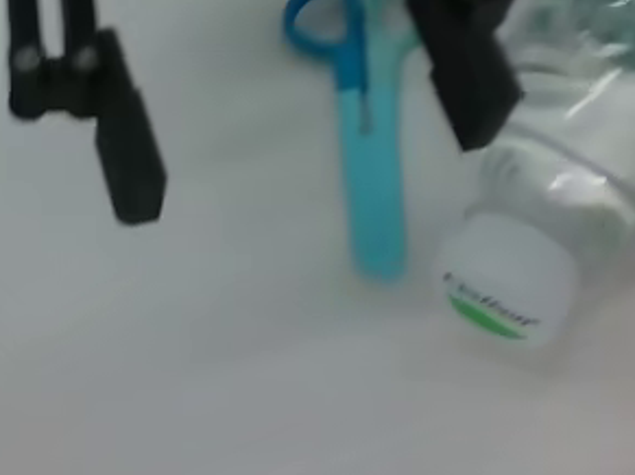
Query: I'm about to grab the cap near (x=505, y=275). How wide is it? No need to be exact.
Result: It's about 3 centimeters across.
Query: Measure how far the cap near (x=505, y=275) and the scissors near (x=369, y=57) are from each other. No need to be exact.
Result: Looks like 12 centimeters.
